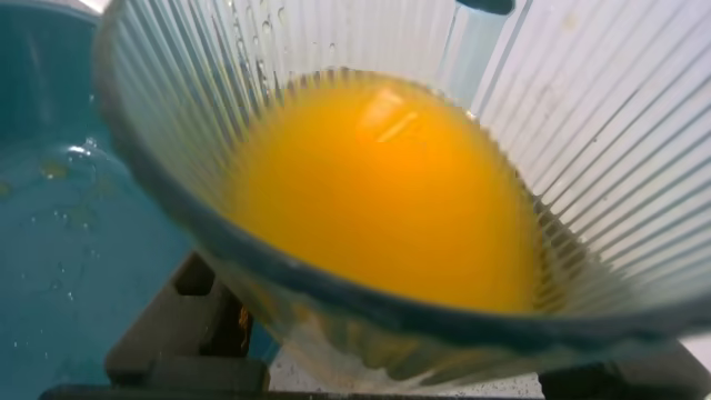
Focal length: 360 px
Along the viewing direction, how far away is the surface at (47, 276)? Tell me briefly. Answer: The depth of the surface at (47, 276) is 190 millimeters.
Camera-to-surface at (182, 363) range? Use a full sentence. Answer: The distance from the camera to the surface at (182, 363) is 62 millimeters.
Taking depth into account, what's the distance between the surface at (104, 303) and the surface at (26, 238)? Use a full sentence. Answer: In the real scene, the surface at (104, 303) and the surface at (26, 238) are separated by 54 millimeters, point to point.
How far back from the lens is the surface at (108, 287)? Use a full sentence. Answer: In camera coordinates, the surface at (108, 287) has a depth of 201 millimeters.
